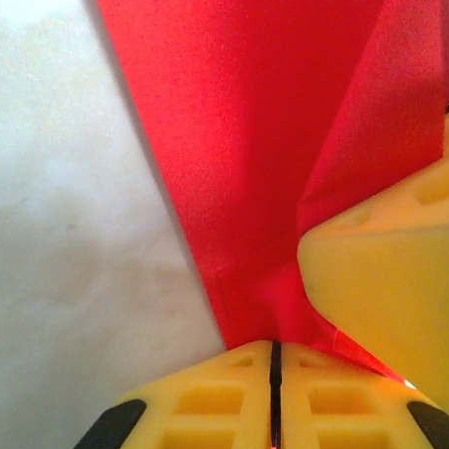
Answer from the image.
(1) Find the gripper-frame vertical offset from the pointing axis to the creased red paper sheet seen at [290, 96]. In m, please. Digits only. Use signs: + is up.
Solution: 0.06
